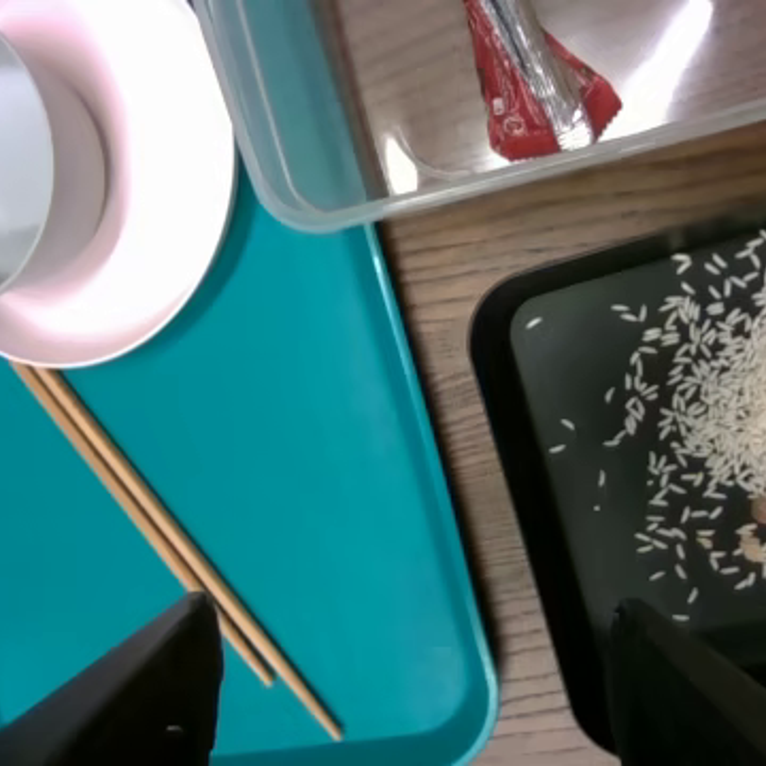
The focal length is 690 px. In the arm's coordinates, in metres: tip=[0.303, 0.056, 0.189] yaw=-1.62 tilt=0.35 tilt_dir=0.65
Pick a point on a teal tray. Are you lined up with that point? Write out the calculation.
Teal tray: at (262, 411)
Where the gripper would land: (522, 390)
Offset right in the image ≈ -0.115 m
Offset up in the image ≈ -0.016 m
Image right, in the arm's axes = (cos(yaw), sin(yaw)) = (cos(-1.62), sin(-1.62)) = (-0.049, -0.999)
Image up, in the arm's axes = (-sin(yaw), cos(yaw)) = (0.999, -0.049)
Move = offset right · image right + offset up · image up = -0.115 · (-0.049, -0.999) + (-0.016) · (0.999, -0.049) = (-0.010, 0.116) m
New position = tip + move = (0.303, 0.056) + (-0.010, 0.116) = (0.293, 0.172) m
Distance to move = √((-0.010)² + 0.116²) = 0.116 m
Lined up (within 0.02 m)? 0.116 ≥ 0.02, so no
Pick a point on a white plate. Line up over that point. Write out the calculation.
White plate: at (126, 52)
Where the gripper would land: (522, 390)
Offset right in the image ≈ -0.173 m
Offset up in the image ≈ 0.141 m
Image right, in the arm's axes = (cos(yaw), sin(yaw)) = (cos(-1.62), sin(-1.62)) = (-0.049, -0.999)
Image up, in the arm's axes = (-sin(yaw), cos(yaw)) = (0.999, -0.049)
Move = offset right · image right + offset up · image up = -0.173 · (-0.049, -0.999) + 0.141 · (0.999, -0.049) = (0.149, 0.166) m
New position = tip + move = (0.303, 0.056) + (0.149, 0.166) = (0.452, 0.222) m
Distance to move = √(0.149² + 0.166²) = 0.223 m
Already lined up (within 0.02 m)? 0.223 ≥ 0.02, so no
